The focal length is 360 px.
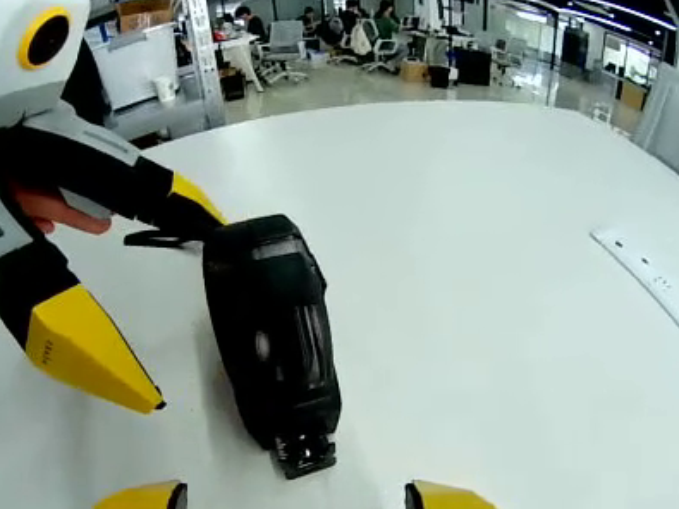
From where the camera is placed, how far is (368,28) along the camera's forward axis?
4.755 metres

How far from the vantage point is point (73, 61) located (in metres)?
0.115

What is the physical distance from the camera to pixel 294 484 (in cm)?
13.8

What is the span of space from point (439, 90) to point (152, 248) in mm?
4711

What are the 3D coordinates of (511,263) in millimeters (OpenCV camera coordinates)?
(133, 3, 261)

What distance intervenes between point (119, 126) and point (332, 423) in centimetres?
105.4

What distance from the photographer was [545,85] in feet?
15.474

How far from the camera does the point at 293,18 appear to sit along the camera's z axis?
5146 mm

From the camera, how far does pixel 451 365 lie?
19.0 cm

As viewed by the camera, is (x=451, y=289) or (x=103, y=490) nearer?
(x=103, y=490)

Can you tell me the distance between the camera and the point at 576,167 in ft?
1.447

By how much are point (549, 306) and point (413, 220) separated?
0.430ft

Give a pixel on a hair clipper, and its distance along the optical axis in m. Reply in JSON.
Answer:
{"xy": [274, 343], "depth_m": 0.127}

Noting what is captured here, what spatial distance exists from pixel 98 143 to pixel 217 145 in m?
0.345

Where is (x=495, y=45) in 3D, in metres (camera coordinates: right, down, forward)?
(2.622, -3.451, 4.860)

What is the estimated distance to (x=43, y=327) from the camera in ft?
0.251

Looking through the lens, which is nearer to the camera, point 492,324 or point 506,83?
point 492,324

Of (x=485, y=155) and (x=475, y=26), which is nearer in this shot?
(x=485, y=155)
